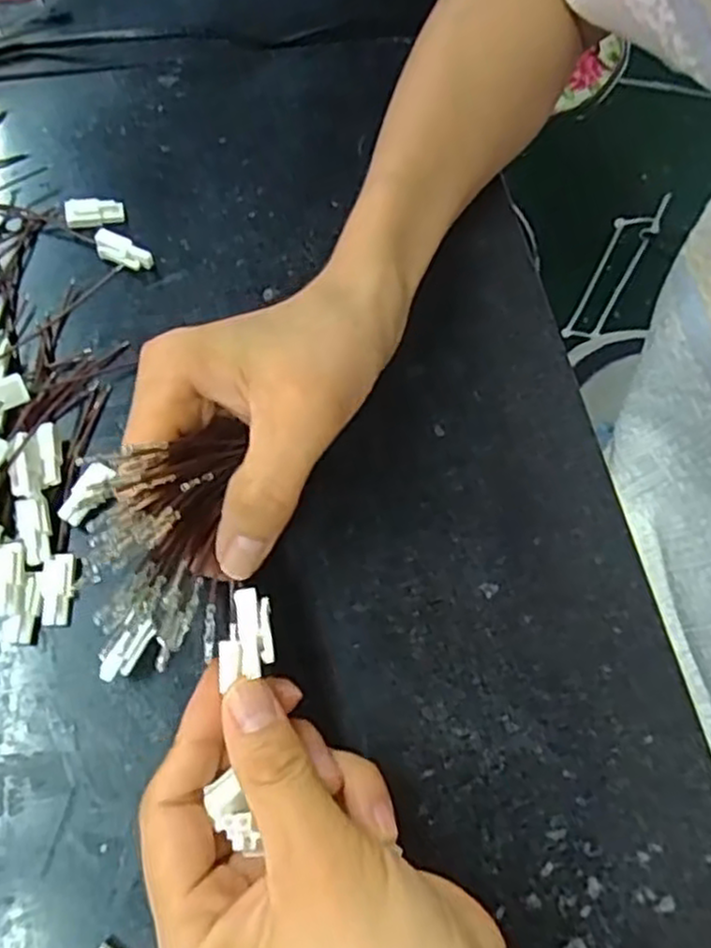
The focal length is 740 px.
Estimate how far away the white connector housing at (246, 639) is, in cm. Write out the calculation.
Edge pixels: (243, 587), (248, 679)
True span ≈ 2.8 cm
Apparent span = √((248 − 243)² + (679 − 587)²) = 92 px
Distance from the camera = focal length × true span ÷ apparent span = 740 × 2.8 ÷ 92 = 22.5 cm
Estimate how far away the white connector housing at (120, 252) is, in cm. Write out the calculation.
Edge pixels: (93, 238), (153, 268)
True span ≈ 2.9 cm
Apparent span = √((153 − 93)² + (268 − 238)²) = 67 px
Distance from the camera = focal length × true span ÷ apparent span = 740 × 2.9 ÷ 67 = 32.0 cm
